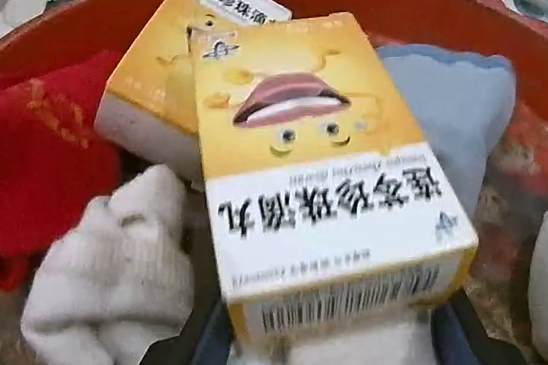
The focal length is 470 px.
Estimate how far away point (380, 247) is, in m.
0.085
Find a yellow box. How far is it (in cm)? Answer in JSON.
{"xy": [337, 219], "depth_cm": 8.8}
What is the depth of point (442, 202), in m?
0.092
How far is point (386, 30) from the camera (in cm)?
23.3
